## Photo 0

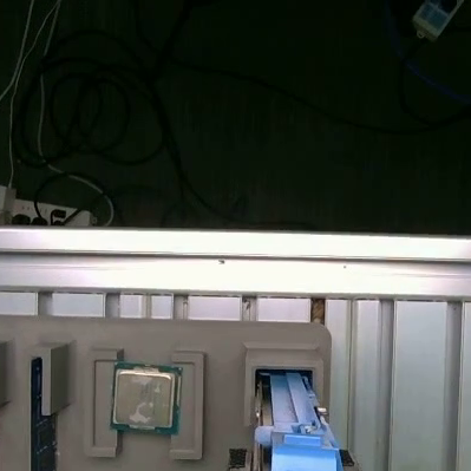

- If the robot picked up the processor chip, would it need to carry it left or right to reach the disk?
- right
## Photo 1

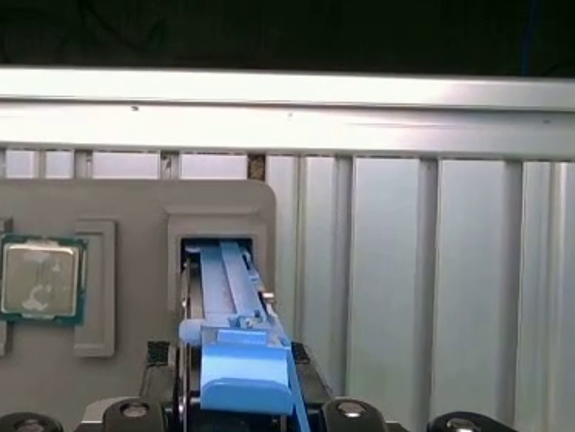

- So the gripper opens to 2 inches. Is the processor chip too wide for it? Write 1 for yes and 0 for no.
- 0
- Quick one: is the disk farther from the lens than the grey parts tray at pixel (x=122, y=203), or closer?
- closer
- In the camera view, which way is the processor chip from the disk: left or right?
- left
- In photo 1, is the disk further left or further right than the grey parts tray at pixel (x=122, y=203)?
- right
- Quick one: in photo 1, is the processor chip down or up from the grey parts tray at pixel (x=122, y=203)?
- down
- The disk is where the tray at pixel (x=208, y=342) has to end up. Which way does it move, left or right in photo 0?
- right
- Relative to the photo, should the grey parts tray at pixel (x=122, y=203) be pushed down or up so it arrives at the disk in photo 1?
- down
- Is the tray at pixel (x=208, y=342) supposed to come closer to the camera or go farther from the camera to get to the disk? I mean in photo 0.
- closer
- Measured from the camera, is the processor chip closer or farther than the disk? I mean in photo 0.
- farther
